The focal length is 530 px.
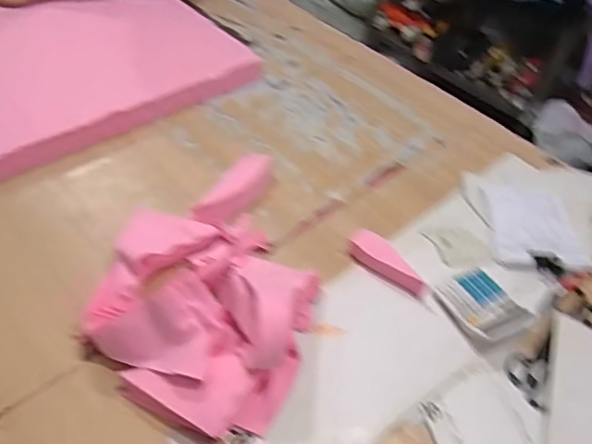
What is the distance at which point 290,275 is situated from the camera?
33.39 inches

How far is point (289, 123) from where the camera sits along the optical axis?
4.137 ft

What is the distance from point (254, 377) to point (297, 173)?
0.490 metres

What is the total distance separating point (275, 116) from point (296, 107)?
65 mm

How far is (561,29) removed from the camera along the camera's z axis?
215.4 centimetres

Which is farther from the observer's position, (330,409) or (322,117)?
(322,117)

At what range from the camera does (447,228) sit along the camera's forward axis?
104.2 cm

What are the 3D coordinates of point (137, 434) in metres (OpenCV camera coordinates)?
(-0.221, 0.297, 0.741)

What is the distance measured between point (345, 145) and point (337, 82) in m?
0.295

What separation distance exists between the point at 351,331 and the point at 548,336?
1.094ft

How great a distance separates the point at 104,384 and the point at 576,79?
92.31 inches

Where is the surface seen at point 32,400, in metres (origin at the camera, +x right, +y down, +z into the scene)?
(-0.369, 0.250, 0.749)

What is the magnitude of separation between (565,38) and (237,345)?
2.057 m

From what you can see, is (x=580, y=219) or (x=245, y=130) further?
(x=245, y=130)

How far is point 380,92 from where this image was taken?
1.419 m

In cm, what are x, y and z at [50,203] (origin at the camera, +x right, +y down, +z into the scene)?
(-48.6, -3.6, 105.5)

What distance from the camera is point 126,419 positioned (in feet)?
2.462

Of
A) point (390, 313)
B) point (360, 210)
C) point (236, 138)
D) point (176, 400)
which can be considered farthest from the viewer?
point (236, 138)

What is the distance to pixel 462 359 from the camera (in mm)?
860

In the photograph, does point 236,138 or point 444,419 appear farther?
point 236,138

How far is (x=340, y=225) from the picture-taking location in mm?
1040

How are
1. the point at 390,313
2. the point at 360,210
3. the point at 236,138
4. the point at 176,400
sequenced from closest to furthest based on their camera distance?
the point at 176,400 < the point at 390,313 < the point at 360,210 < the point at 236,138

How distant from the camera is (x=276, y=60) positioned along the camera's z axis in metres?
1.429
